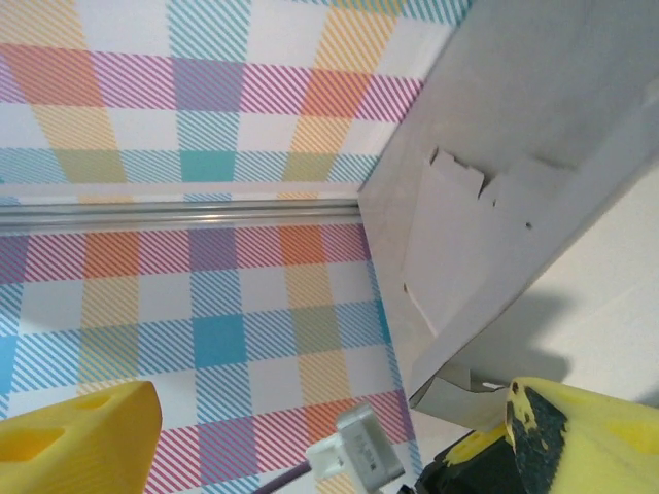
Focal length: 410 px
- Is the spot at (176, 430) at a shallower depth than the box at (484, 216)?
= no
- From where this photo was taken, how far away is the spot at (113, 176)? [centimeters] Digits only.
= 65.7
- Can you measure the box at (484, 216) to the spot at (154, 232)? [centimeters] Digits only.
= 58.3
